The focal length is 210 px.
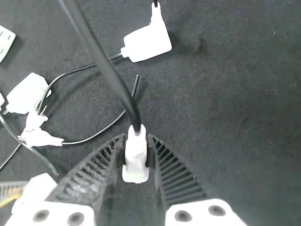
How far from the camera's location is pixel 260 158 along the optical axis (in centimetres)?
19.4

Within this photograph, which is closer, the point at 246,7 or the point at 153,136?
the point at 153,136

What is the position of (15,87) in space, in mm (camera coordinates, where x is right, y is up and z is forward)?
(-176, 30, 285)

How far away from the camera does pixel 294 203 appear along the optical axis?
7.13 inches

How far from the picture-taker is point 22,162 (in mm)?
261

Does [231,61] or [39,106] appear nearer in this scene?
[231,61]

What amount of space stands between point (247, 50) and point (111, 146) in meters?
0.172

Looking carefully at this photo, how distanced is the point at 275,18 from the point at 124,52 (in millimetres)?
158

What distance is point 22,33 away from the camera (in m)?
0.299

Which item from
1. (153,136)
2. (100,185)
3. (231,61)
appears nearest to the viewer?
(100,185)

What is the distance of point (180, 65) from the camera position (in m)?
0.229

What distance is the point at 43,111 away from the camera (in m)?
0.261

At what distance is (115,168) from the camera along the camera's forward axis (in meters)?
0.104

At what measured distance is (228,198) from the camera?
7.68 inches

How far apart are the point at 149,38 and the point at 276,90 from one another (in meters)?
0.134

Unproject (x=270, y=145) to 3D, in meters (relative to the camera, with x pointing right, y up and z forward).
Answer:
(0.111, -0.032, 0.193)

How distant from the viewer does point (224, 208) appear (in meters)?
0.076

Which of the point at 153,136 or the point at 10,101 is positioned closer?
the point at 153,136

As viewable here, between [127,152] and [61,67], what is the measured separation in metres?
0.198

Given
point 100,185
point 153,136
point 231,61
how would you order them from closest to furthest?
point 100,185 → point 153,136 → point 231,61

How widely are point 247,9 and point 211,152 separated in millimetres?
150

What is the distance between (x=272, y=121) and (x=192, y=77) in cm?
8.5

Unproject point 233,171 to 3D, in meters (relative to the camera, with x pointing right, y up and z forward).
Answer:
(0.079, -0.057, 0.198)
